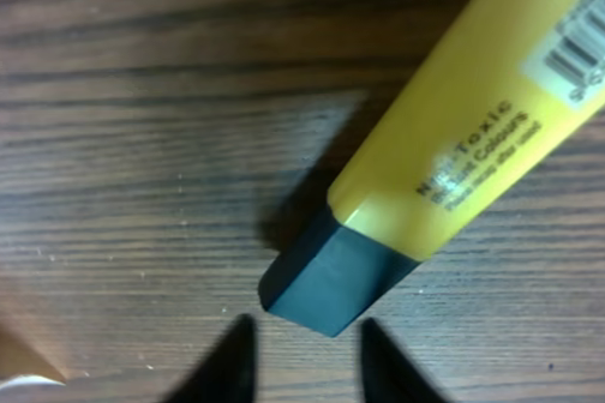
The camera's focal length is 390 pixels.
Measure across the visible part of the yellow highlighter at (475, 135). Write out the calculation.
True span ≈ 2.4 cm
Opposite edges: (419, 71), (515, 181)
Apparent span = √((515 - 419)² + (181 - 71)²) = 146 px
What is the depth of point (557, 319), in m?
0.111
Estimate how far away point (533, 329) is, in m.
0.115
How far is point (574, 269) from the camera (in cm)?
9.8
